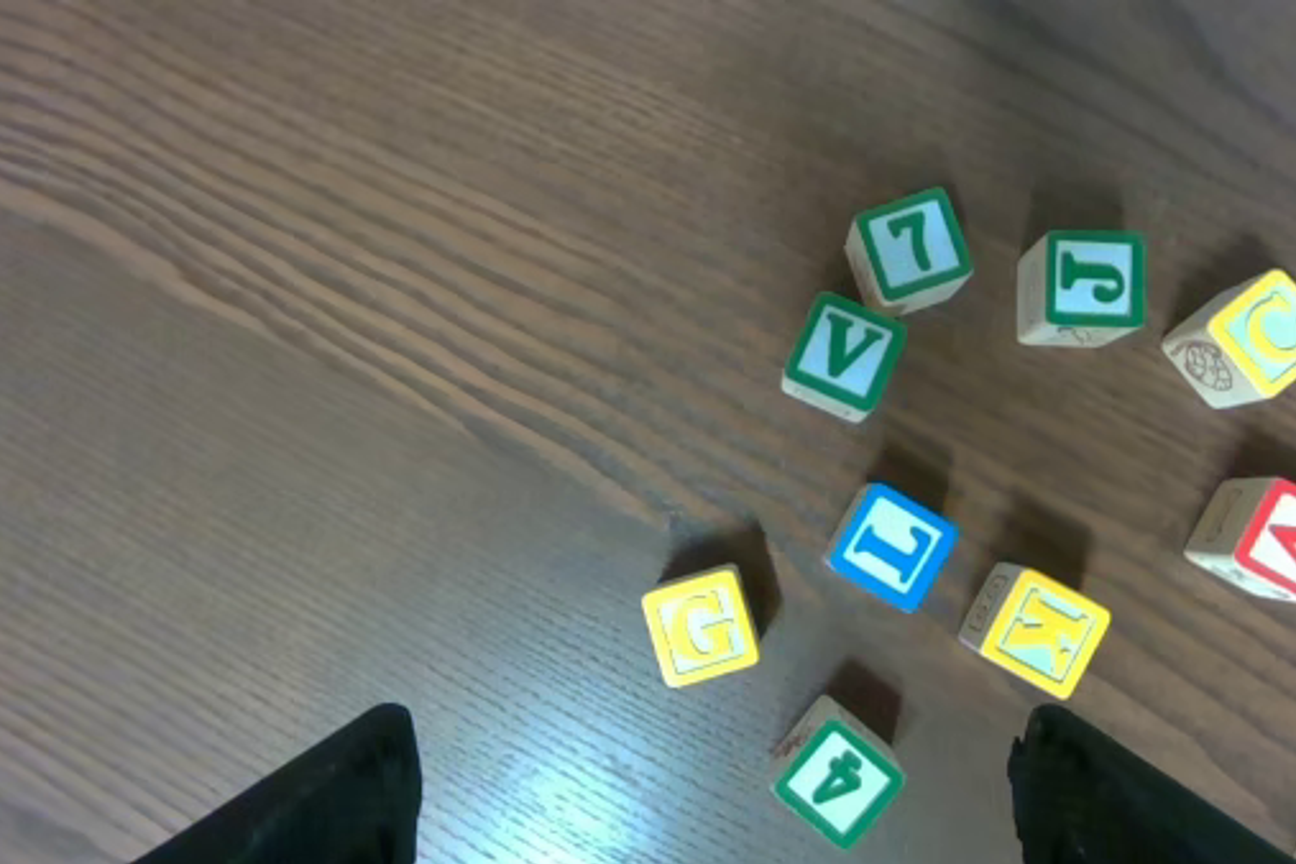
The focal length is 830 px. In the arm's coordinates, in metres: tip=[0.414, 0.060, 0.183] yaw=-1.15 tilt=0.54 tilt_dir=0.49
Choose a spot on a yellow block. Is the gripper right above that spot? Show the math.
Yellow block: pixel (699, 624)
Going straight down, the gripper lands at: (723, 615)
Gap right in the image ≈ -0.008 m
Gap up in the image ≈ -0.003 m
Image right, in the arm's axes = (cos(yaw), sin(yaw)) = (cos(-1.15), sin(-1.15)) = (0.408, -0.913)
Image up, in the arm's axes = (-sin(yaw), cos(yaw)) = (0.913, 0.408)
Move = gap right × image right + gap up × image up = -0.008 × (0.408, -0.913) + (-0.003) × (0.913, 0.408) = (-0.006, 0.006) m
Target = tip + move = (0.414, 0.060) + (-0.006, 0.006) = (0.408, 0.066) m
Distance to move = √((-0.006)² + 0.006²) = 0.008 m
Lined up (within 0.02 m)? 0.008 < 0.02, so yes
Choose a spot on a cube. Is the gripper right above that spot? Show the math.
Cube: pixel (1274, 538)
Going straight down, the gripper lands at: (723, 615)
Gap right in the image ≈ 0.165 m
Gap up in the image ≈ 0.025 m
Image right, in the arm's axes = (cos(yaw), sin(yaw)) = (cos(-1.15), sin(-1.15)) = (0.408, -0.913)
Image up, in the arm's axes = (-sin(yaw), cos(yaw)) = (0.913, 0.408)
Move = gap right × image right + gap up × image up = 0.165 × (0.408, -0.913) + 0.025 × (0.913, 0.408) = (0.090, -0.140) m
Target = tip + move = (0.414, 0.060) + (0.090, -0.140) = (0.504, -0.080) m
Distance to move = √(0.090² + (-0.140)²) = 0.166 m
Lined up (within 0.02 m)? 0.166 ≥ 0.02, so no
